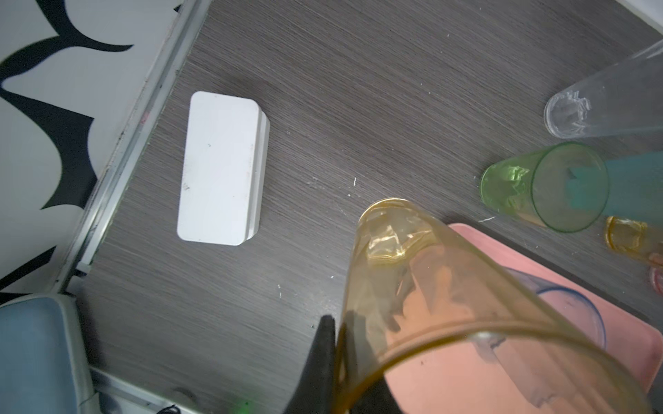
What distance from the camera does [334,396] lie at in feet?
0.199

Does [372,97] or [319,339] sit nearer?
[319,339]

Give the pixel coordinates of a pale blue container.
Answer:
(35, 351)

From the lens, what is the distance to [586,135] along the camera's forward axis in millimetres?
293

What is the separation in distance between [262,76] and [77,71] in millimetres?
192

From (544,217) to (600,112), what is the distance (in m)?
0.141

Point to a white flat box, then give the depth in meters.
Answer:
(221, 168), 0.234 meters

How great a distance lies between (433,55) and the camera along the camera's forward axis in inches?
11.86

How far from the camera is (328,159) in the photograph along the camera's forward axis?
0.297m

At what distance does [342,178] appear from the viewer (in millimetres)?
299

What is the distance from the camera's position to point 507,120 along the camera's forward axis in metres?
0.313

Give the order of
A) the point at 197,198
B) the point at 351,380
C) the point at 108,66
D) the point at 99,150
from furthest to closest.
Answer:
the point at 99,150 > the point at 108,66 > the point at 197,198 > the point at 351,380

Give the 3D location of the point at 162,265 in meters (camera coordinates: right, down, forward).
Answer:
(-0.221, 0.078, 0.287)

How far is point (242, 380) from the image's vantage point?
0.984ft

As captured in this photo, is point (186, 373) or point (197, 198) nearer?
point (197, 198)

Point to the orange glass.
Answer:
(430, 287)

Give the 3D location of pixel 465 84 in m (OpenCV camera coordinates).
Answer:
(0.166, -0.140, 0.306)

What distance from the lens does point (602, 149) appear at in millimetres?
328

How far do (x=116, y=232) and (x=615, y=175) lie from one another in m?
0.605

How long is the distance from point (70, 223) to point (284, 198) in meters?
0.298
